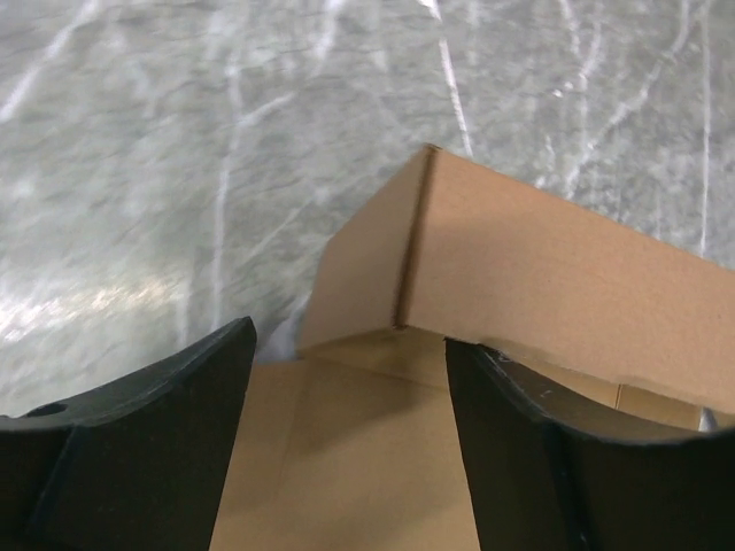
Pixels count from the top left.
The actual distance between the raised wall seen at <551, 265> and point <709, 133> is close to 26.4 cm.
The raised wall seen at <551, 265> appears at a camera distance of 12.4 cm.
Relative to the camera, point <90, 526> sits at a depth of 6.7 cm.
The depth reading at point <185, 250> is 17.7 cm.
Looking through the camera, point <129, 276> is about 17.0 cm away.
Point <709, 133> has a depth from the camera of 29.6 cm.
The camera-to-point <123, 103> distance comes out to 17.4 cm.
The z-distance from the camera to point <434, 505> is 20.1 cm.
